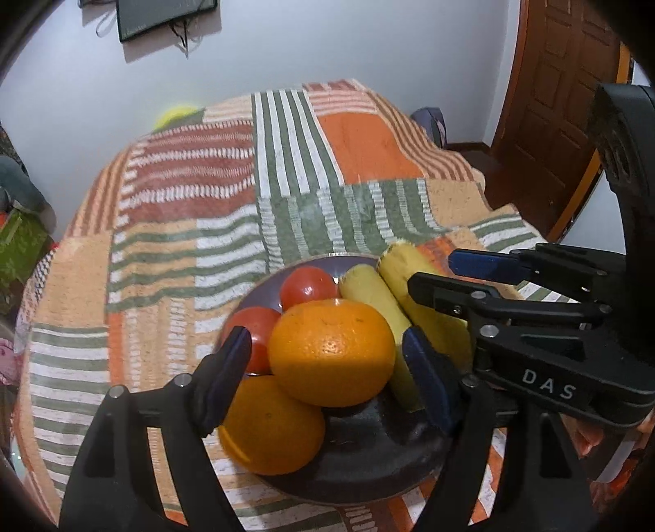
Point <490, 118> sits 1.454 m from the camera.
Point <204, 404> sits 0.061 m from the camera.
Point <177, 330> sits 0.183 m from the camera.
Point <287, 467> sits 0.101 m from the camera.
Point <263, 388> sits 0.124 m from the camera.
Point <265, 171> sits 0.294 m from the camera.
